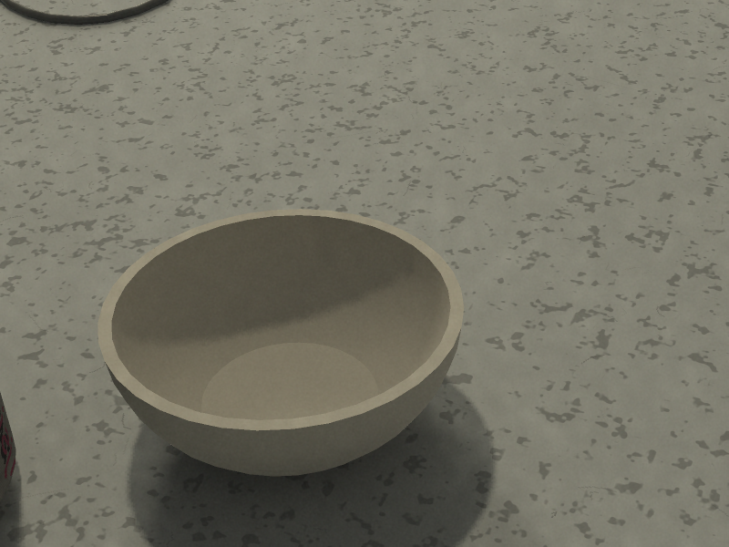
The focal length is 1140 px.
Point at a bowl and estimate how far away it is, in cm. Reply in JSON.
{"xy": [282, 338], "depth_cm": 29.2}
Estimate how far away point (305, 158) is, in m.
0.378
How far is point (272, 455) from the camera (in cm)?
23.1
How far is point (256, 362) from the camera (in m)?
0.285
